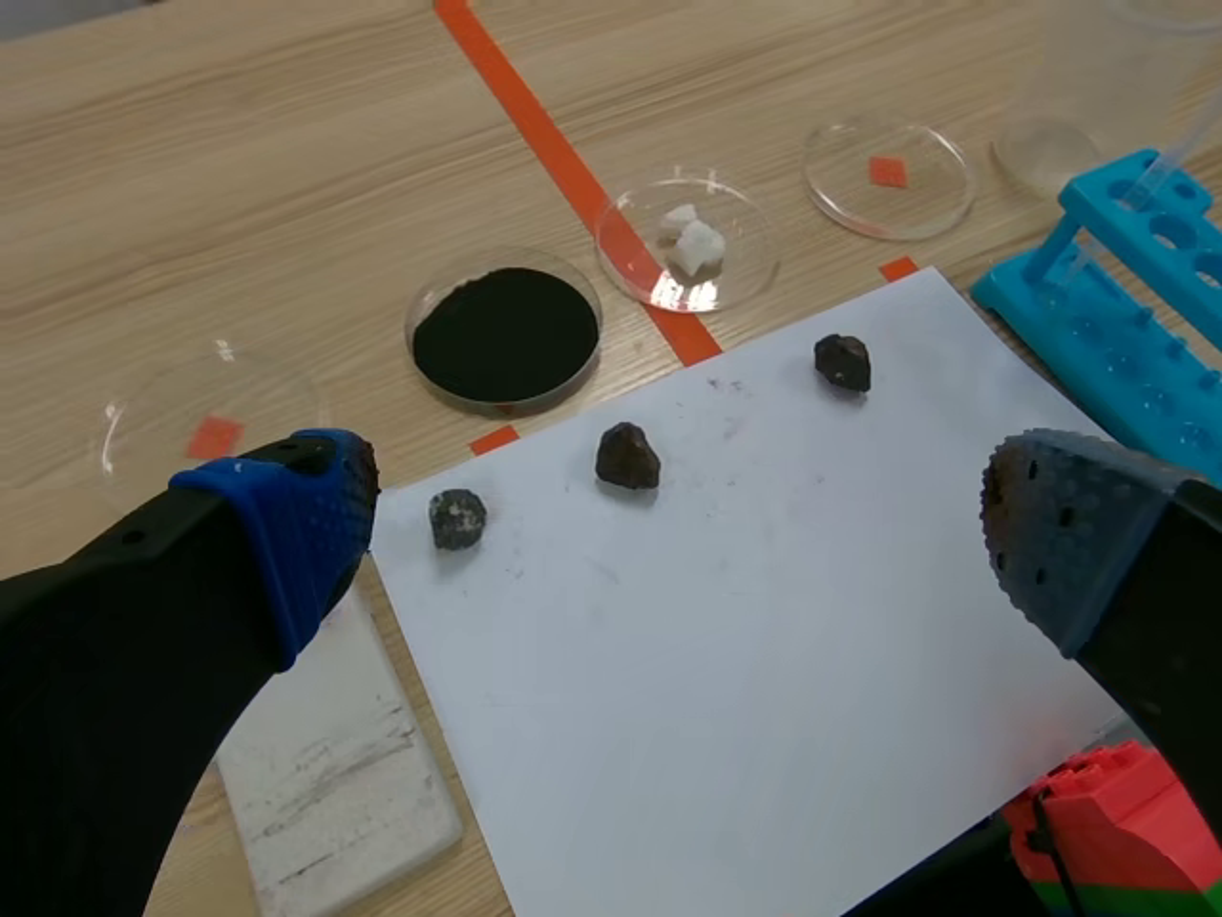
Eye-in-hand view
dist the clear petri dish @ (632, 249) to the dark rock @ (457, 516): 0.17m
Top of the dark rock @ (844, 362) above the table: 0.02m
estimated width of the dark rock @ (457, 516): 0.02m
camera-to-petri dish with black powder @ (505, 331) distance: 0.35m
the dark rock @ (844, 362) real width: 0.02m
